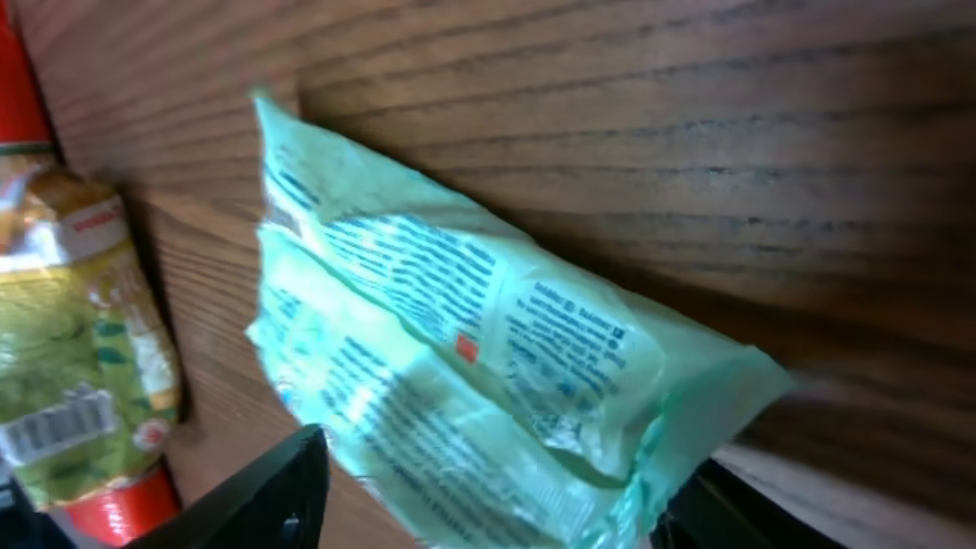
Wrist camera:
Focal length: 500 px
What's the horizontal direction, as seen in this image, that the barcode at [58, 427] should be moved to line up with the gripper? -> right
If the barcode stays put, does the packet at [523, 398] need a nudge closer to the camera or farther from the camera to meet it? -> farther
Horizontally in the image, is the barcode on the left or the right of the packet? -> left
